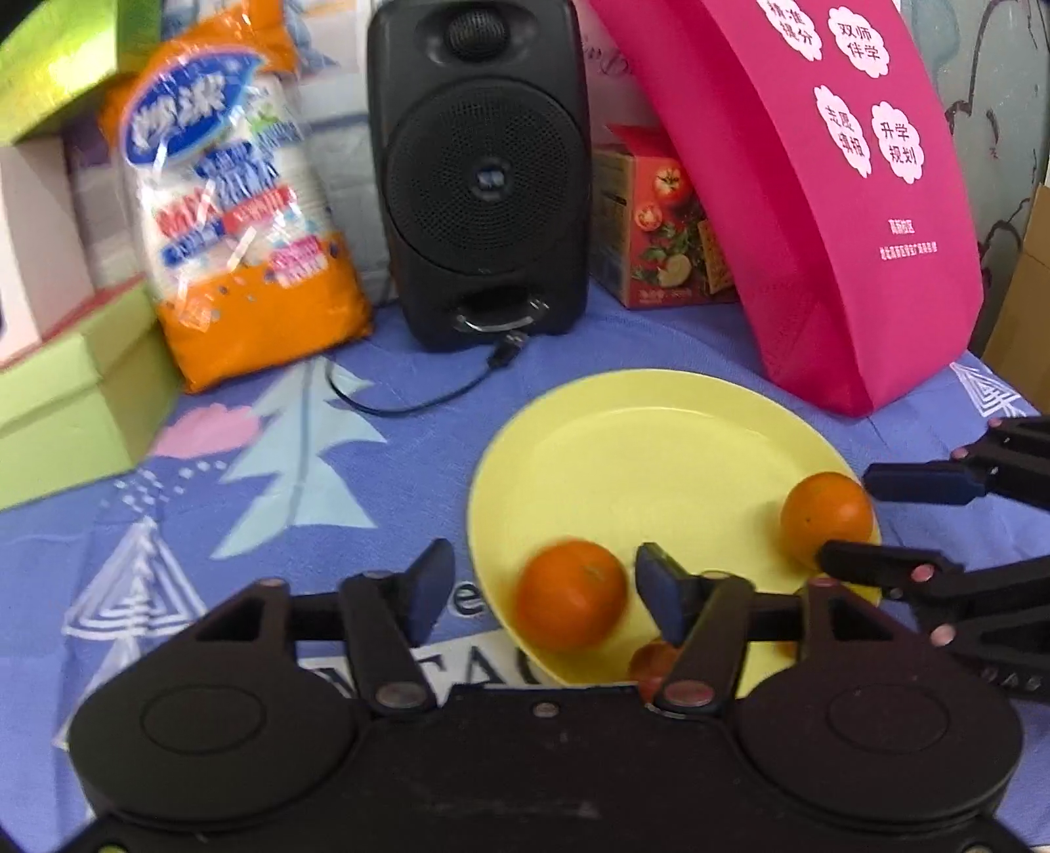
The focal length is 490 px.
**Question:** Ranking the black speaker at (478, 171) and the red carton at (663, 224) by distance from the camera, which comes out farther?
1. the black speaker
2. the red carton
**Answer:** 2

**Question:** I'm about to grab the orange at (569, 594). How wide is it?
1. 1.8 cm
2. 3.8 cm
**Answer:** 2

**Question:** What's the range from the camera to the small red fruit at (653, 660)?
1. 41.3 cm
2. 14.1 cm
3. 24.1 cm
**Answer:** 2

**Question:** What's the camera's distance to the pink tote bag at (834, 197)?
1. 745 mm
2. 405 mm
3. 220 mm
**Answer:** 3

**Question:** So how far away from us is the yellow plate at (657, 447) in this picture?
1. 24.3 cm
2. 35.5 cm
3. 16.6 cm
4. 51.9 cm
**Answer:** 1

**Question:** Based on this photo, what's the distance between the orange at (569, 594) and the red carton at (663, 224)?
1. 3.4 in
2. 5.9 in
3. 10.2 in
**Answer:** 3

